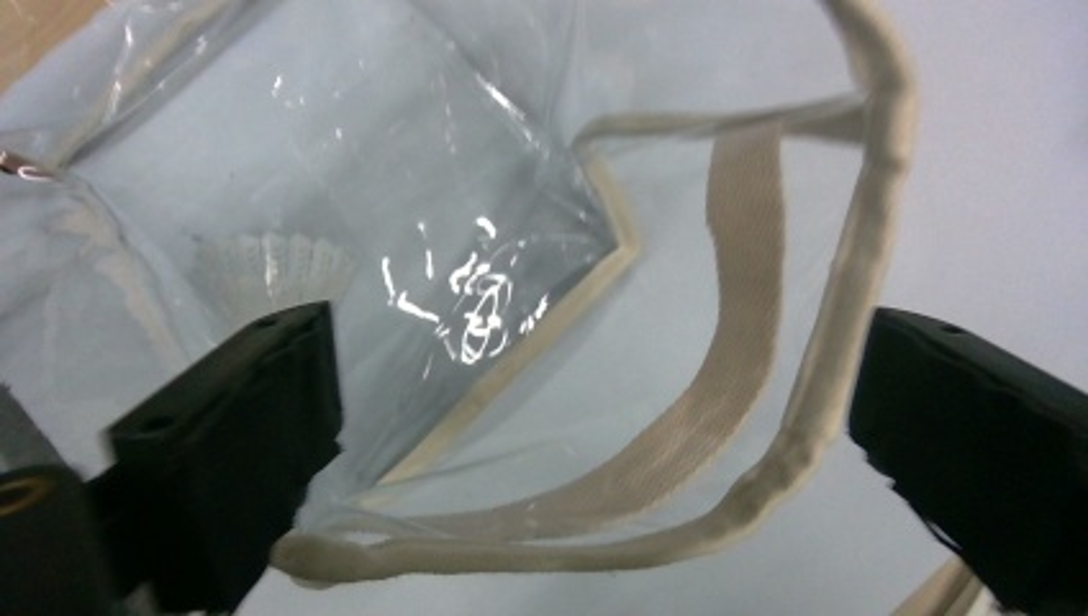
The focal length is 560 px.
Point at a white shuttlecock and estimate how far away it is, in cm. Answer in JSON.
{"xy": [270, 273], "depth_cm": 27.6}
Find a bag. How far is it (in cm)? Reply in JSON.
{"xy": [416, 160], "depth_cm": 27.9}
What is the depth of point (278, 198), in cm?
27.8
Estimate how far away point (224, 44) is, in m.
0.280
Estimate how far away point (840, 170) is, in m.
0.281
